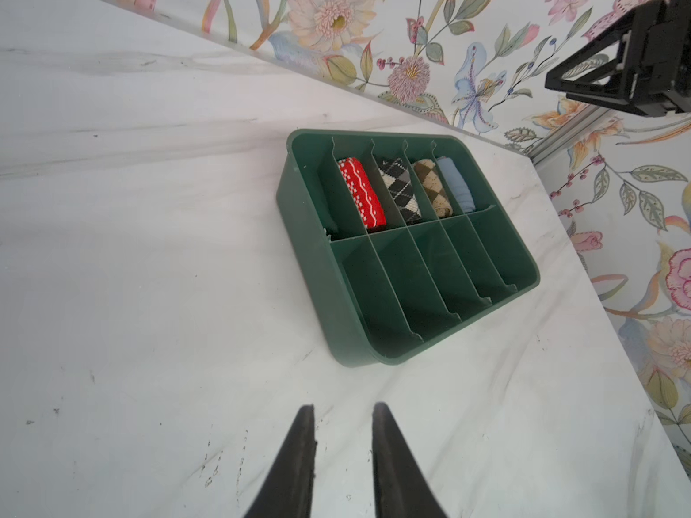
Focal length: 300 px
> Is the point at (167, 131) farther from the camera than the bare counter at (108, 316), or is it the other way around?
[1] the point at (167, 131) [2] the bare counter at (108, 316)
[1] the point at (167, 131)
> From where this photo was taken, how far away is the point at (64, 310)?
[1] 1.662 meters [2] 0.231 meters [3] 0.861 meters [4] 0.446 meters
[2] 0.231 meters
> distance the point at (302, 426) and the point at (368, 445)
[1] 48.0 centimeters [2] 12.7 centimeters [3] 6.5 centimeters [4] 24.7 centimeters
[4] 24.7 centimeters
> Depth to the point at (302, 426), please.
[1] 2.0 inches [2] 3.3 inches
[2] 3.3 inches
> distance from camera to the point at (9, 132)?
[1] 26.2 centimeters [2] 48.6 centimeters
[1] 26.2 centimeters
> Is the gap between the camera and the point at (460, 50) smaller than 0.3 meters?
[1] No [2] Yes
[1] No
